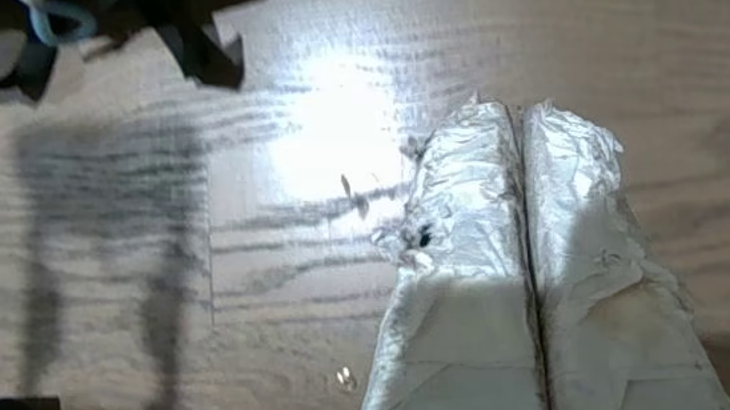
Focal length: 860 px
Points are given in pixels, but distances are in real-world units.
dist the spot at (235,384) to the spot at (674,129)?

36.0 cm.

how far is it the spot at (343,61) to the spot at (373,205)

10.6 cm.

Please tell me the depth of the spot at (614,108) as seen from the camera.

59.3 cm.

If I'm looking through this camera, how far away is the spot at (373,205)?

61.5 cm.

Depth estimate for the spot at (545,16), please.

60.2 cm.

